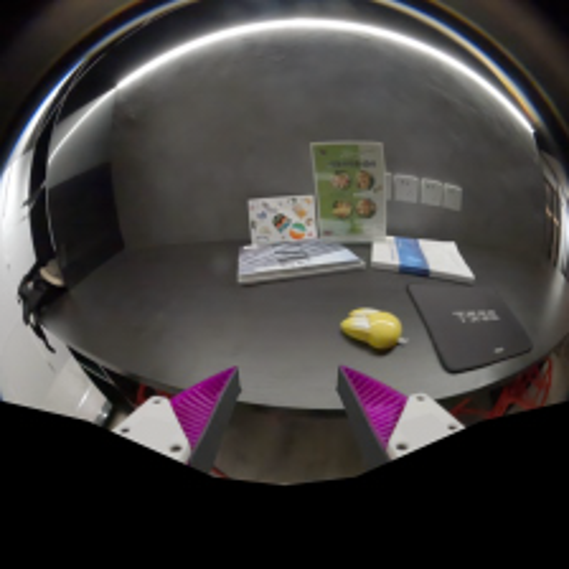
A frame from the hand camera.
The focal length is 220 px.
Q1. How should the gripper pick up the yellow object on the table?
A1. Close the fingers gently around its sides and lift it straight up.

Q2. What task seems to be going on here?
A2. Possibly moving the mouse onto the mat

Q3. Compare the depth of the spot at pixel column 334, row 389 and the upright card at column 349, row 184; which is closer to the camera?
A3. The spot at pixel column 334, row 389

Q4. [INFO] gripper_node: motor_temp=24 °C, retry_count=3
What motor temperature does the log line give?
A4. The log line gives a motor temperature of 24 °C.

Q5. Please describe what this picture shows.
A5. A two-fingered gripper with magenta ridged pads faces a dark table holding a yellow mouse, a black mat, and some books and cards, with a grey wall behind.

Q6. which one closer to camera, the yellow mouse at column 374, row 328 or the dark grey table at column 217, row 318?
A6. The yellow mouse

